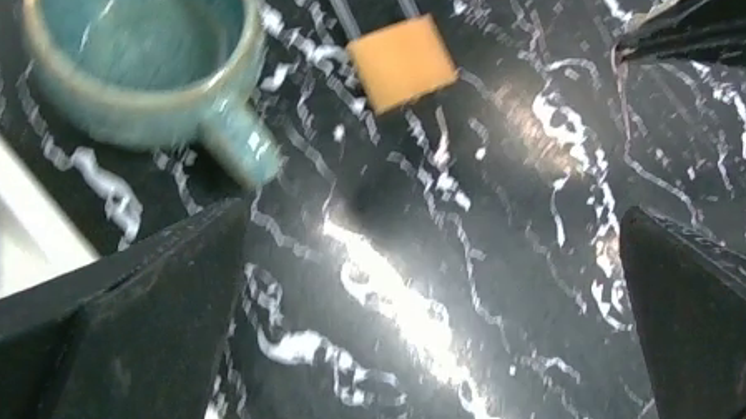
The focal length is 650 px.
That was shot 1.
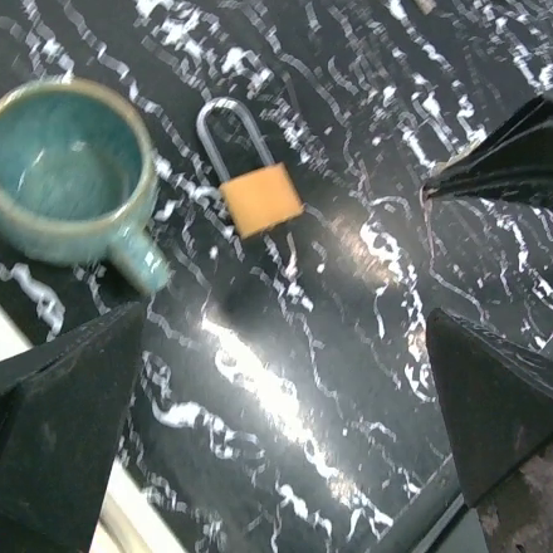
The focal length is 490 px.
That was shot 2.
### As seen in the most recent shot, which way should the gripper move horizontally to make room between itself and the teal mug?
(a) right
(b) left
a

